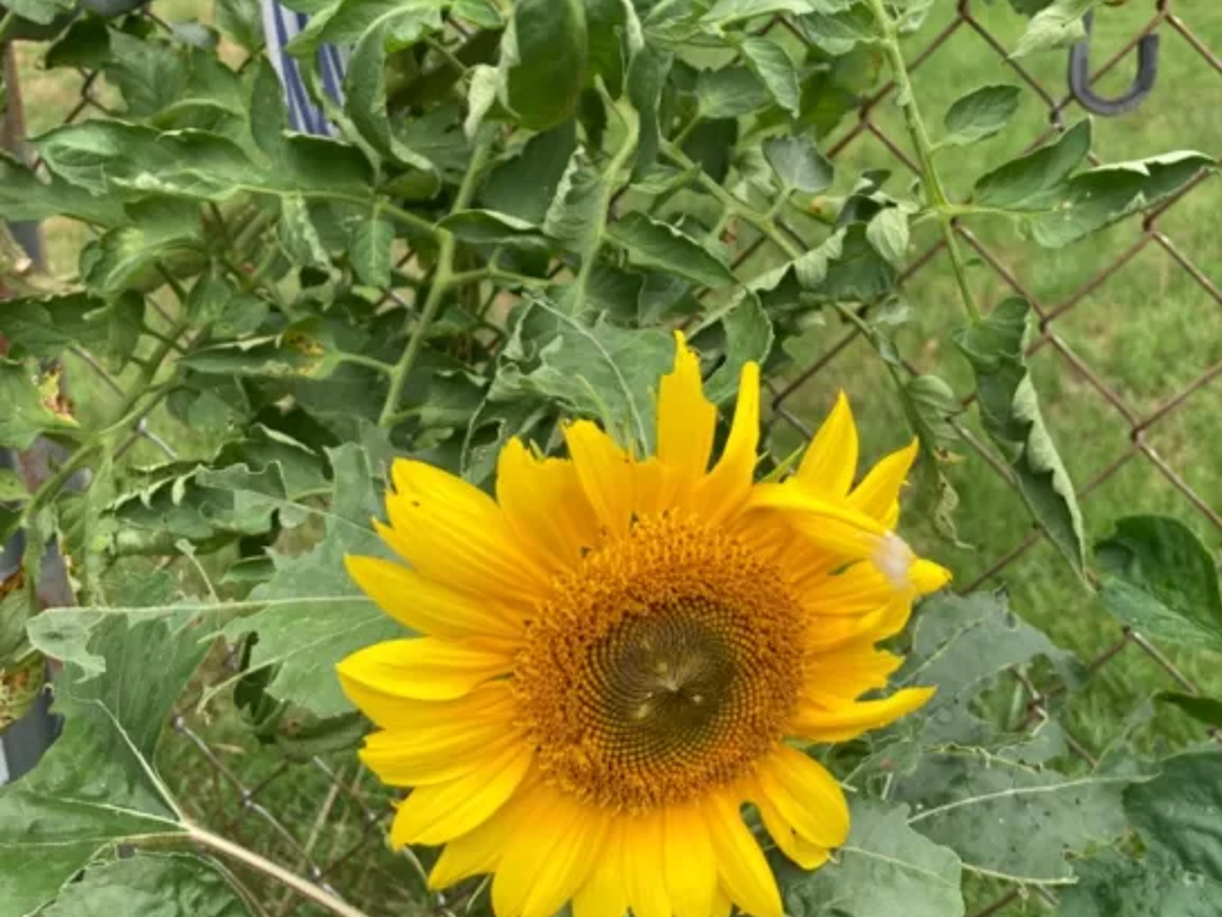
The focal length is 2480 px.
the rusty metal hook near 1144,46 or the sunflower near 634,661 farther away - The rusty metal hook.
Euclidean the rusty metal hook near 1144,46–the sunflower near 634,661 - 39 cm.
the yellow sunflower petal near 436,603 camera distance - 70 cm.
